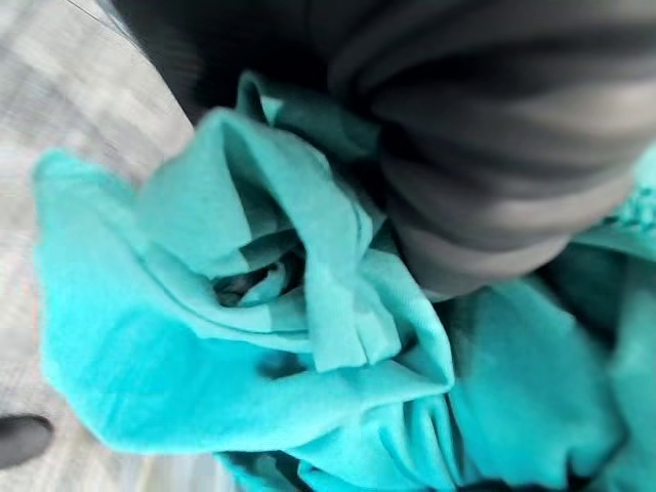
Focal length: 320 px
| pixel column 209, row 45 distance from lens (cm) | 6.6 |
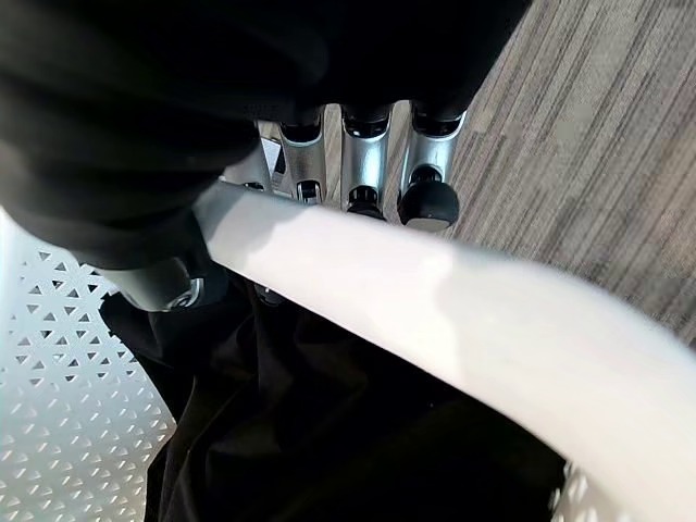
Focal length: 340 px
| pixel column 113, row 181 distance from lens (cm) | 5.9 |
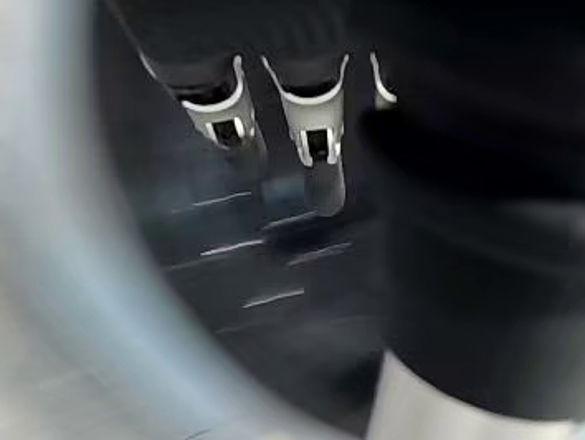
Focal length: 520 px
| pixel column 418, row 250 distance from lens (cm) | 6.7 |
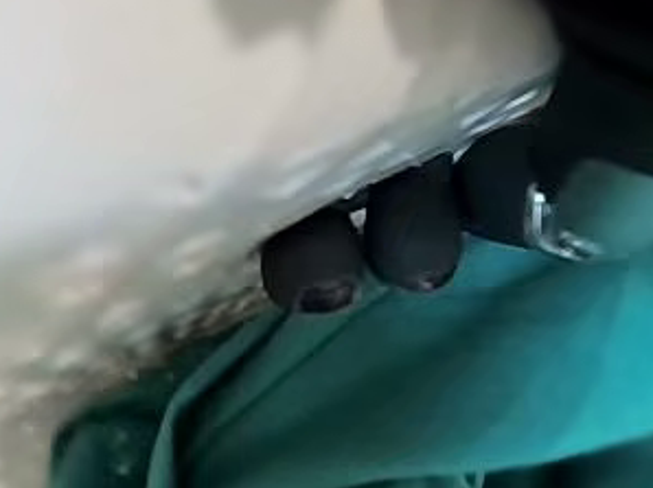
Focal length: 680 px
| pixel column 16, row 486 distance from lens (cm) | 14.7 |
